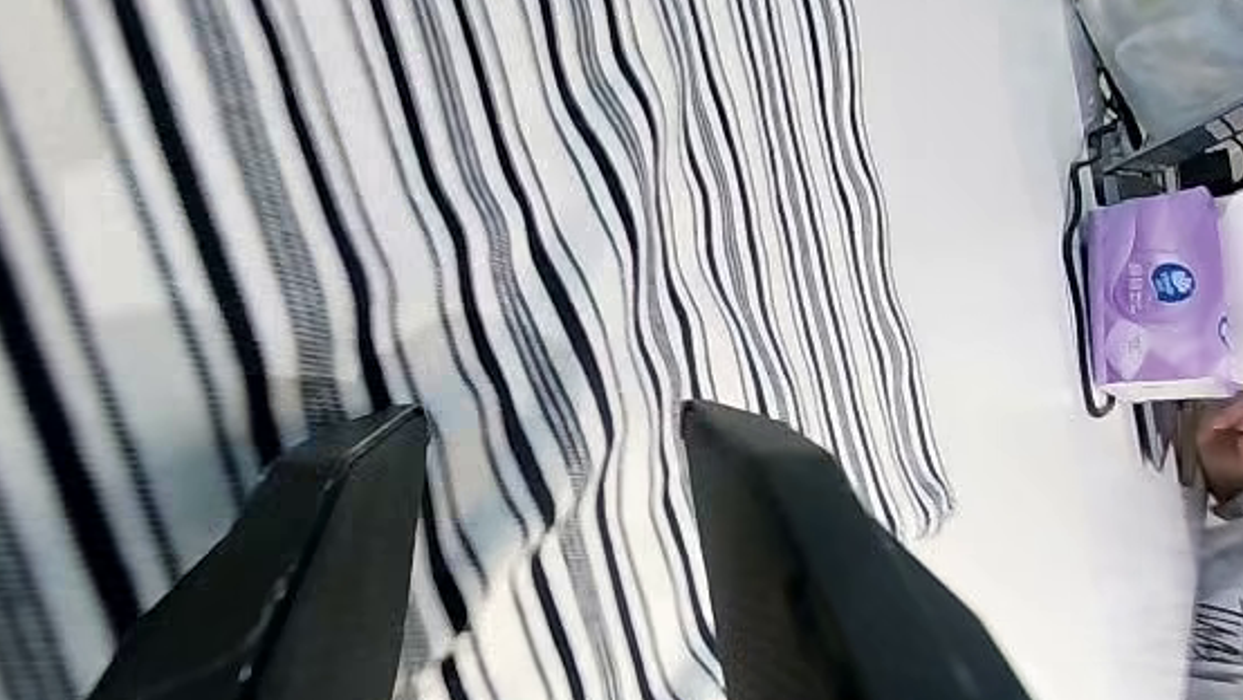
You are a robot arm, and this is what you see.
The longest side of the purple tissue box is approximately 13 centimetres.
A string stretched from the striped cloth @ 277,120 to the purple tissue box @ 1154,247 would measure 54 centimetres.
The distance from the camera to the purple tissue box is 44 centimetres.
